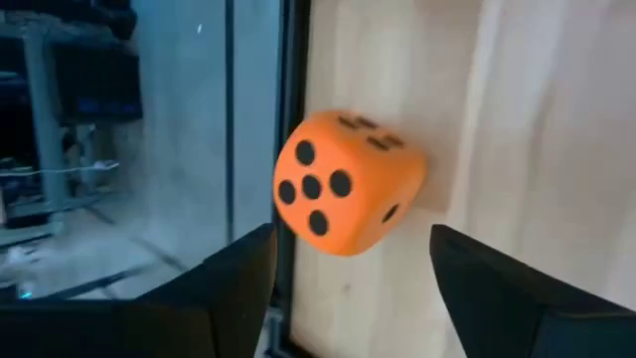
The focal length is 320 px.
> Quick one: the spot at (34, 86) nearer the lens than the spot at (583, 293)? Return a boolean.
false
> How far does the spot at (305, 262) lie from the point of view of this shot? I need it in centimeters.
about 34.5 cm
> Which would the camera see as farther away: the spot at (214, 325) or the spot at (559, 274)?
the spot at (559, 274)
